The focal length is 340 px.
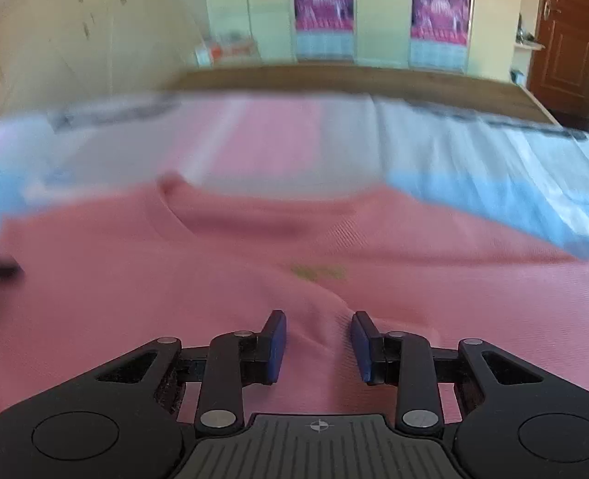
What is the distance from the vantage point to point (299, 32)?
201.6 cm

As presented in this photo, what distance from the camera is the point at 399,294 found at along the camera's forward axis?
0.178m

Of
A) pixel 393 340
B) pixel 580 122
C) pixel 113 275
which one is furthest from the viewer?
pixel 580 122

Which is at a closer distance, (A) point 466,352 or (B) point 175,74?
(A) point 466,352

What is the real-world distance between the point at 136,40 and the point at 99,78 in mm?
335

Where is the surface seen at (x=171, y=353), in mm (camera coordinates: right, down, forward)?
(-33, 30, 85)

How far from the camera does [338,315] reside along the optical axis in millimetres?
166

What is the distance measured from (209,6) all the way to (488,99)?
1940mm

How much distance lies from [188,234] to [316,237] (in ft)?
0.289

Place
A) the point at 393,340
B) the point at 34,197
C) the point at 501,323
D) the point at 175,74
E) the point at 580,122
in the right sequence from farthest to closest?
the point at 580,122 > the point at 175,74 > the point at 34,197 > the point at 501,323 > the point at 393,340

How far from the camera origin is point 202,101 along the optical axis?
42.1cm

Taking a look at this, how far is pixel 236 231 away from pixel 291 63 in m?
1.804

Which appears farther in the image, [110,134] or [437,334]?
[110,134]

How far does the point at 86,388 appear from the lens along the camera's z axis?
61 millimetres

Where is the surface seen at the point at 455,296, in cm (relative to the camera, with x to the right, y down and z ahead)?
(8.7, 3.1, 17.2)

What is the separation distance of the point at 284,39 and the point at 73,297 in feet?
7.701

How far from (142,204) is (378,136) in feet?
0.723

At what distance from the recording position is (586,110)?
2.190 metres

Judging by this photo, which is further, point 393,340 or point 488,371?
point 393,340

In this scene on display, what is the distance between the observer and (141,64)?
1.442 metres

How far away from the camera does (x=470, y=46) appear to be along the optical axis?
1.815 metres

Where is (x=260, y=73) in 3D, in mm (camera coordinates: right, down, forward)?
(-192, -873, 1659)

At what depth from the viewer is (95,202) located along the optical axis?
27.1 centimetres
